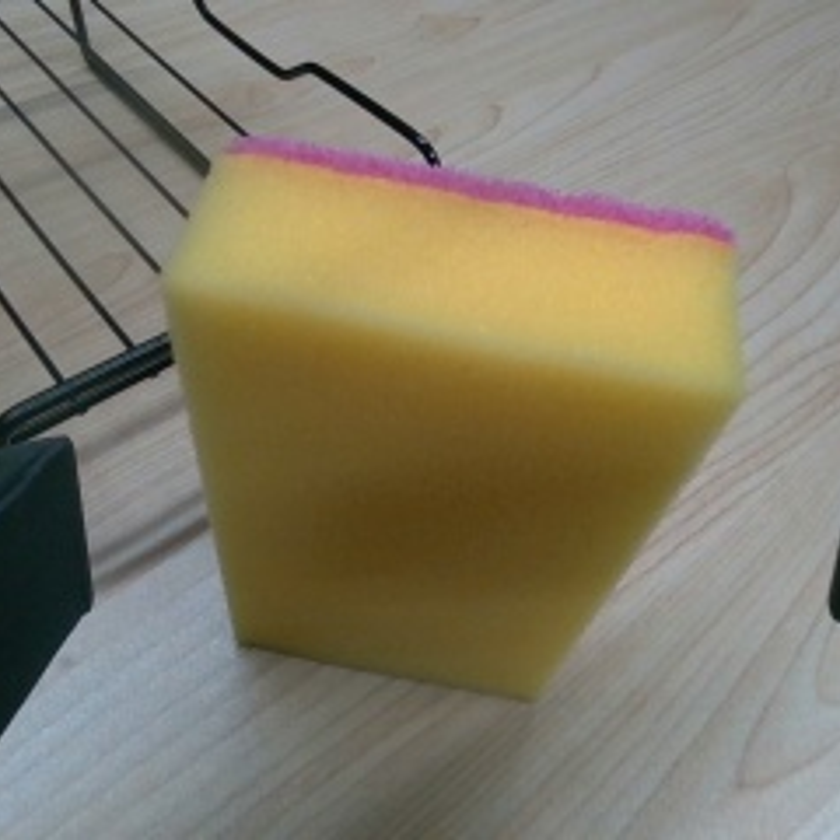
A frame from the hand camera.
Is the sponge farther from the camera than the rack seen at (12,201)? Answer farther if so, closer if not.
Closer

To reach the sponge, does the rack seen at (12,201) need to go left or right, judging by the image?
Right

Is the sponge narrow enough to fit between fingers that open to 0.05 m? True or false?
False

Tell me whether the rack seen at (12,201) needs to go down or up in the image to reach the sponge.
Down

